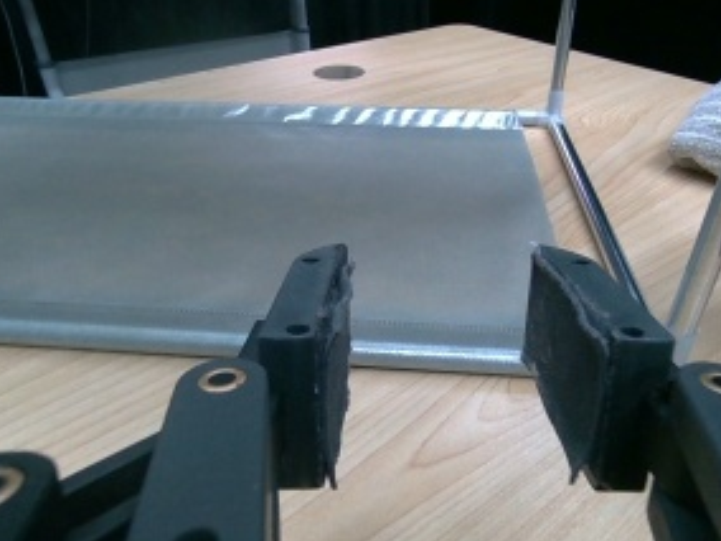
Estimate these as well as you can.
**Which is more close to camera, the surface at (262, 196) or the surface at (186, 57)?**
surface at (262, 196)

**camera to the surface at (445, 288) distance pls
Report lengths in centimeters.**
25

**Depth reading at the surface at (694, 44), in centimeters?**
93

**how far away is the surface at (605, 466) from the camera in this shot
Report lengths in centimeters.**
7

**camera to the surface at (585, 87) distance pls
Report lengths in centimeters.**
49

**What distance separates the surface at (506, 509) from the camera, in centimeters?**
17

